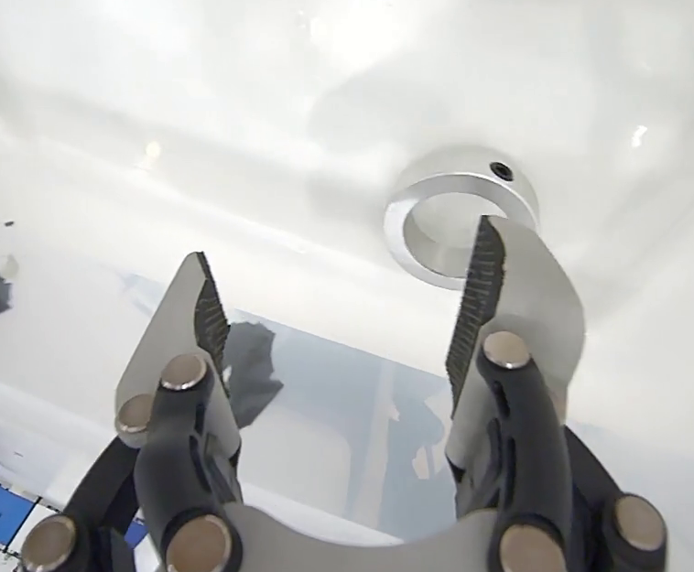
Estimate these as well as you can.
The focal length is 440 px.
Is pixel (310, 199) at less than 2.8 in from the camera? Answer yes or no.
No
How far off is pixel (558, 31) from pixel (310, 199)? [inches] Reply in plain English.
The straight-line distance between pixel (310, 199) and pixel (558, 31) is 4.0 in.
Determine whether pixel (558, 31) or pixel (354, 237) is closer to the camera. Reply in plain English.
In this photo, of pixel (558, 31) and pixel (354, 237), the one closer to the camera is pixel (558, 31).
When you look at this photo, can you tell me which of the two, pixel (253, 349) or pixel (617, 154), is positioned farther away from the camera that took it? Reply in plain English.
Given pixel (253, 349) and pixel (617, 154), the farther one from the lens is pixel (253, 349).
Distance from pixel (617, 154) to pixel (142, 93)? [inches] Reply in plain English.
In the real scene, pixel (142, 93) and pixel (617, 154) are separated by 6.3 in, point to point.
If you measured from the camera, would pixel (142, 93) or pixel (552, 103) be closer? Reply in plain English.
Of pixel (142, 93) and pixel (552, 103), the camera is closer to pixel (552, 103).
